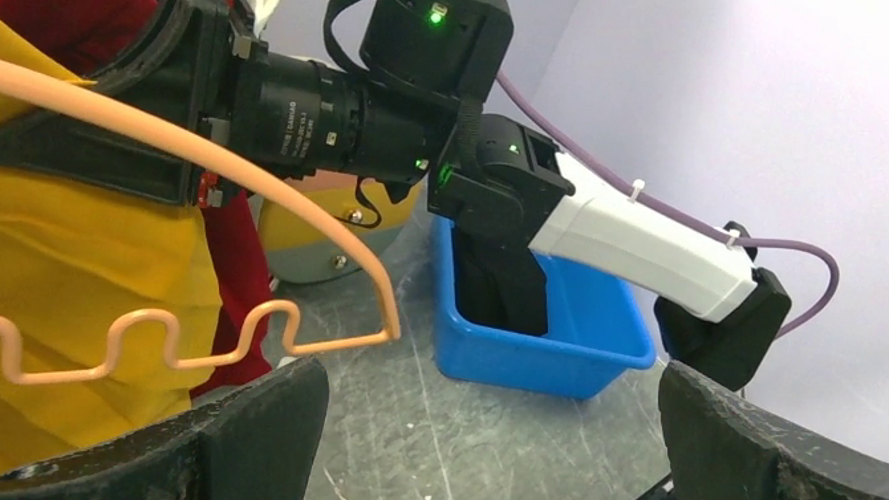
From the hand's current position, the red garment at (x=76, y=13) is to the left.
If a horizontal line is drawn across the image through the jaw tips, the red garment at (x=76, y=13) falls above it.
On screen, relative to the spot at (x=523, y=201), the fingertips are lower.
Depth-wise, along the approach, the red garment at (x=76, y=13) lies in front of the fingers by 19.4 cm.
